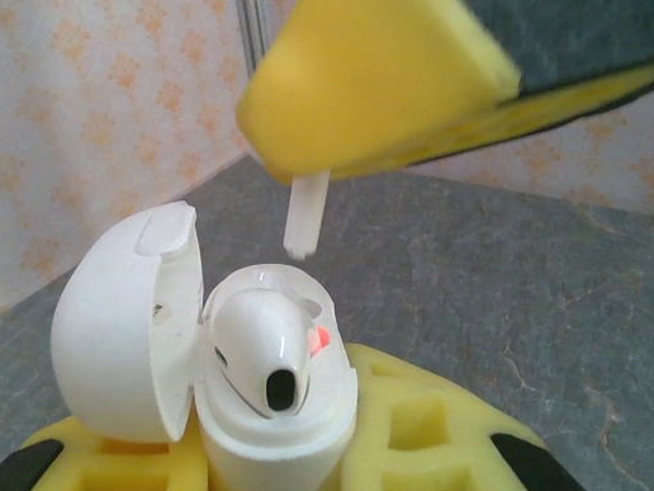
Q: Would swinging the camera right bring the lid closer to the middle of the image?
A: no
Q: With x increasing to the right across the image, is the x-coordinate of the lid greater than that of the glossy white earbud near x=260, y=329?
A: no
